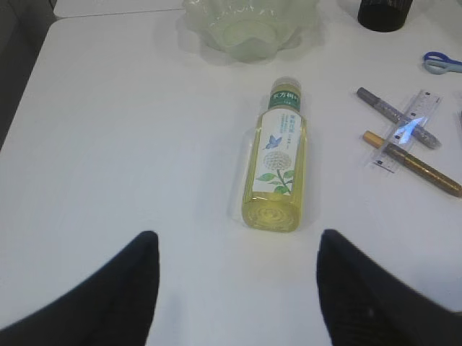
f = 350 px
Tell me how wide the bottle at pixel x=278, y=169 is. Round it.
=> roughly 6 centimetres
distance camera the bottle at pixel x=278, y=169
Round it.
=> Its depth is about 36 centimetres.
